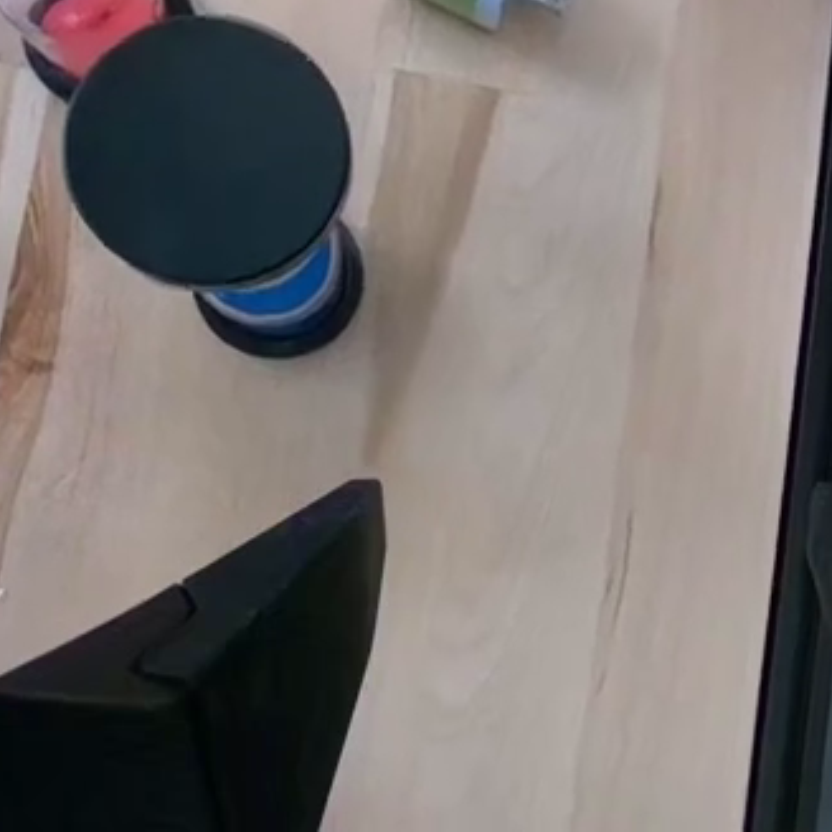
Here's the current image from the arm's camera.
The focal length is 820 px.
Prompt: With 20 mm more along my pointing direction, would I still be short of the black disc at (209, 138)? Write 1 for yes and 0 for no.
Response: 1

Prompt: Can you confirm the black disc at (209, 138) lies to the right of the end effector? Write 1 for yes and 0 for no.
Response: 0

